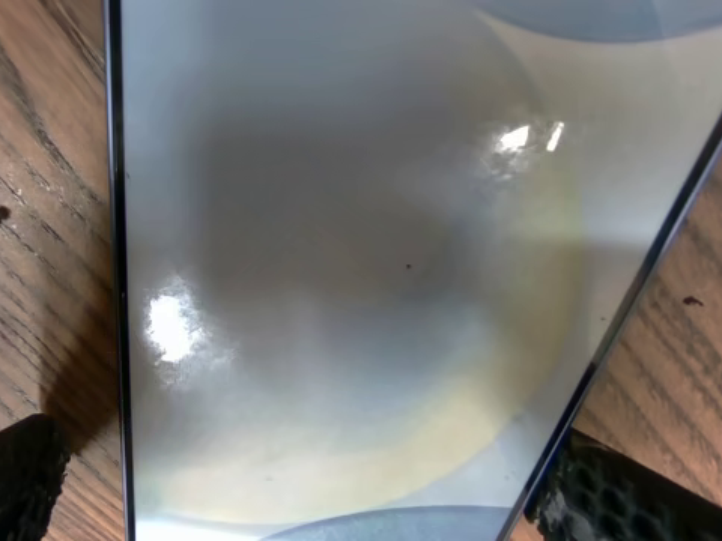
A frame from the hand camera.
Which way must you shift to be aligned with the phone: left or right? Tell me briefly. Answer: Hmm, right.
